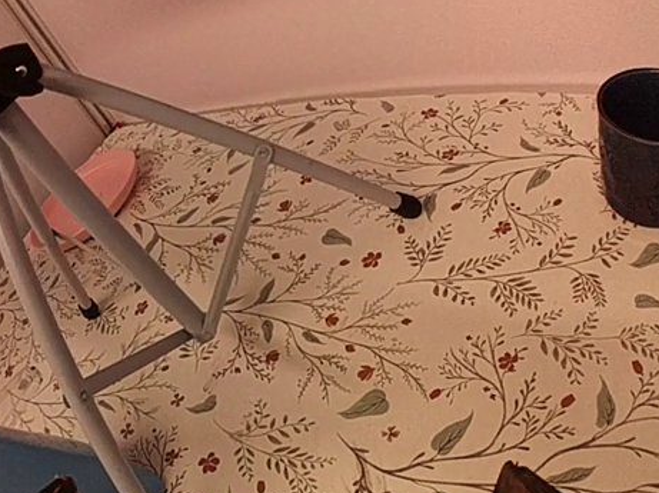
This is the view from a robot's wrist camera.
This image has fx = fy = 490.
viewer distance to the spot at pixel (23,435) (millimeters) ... 249
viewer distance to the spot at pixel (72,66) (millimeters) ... 772
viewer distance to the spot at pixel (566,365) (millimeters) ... 275
